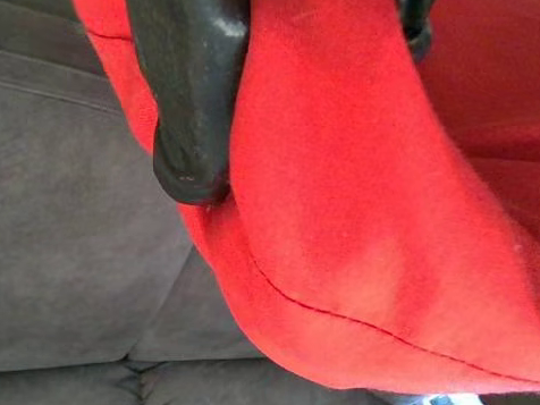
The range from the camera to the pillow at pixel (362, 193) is 0.059 m.
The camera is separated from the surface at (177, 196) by 0.081 m.
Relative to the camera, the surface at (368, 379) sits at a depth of 0.076 m.
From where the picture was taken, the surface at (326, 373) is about 0.075 m away.
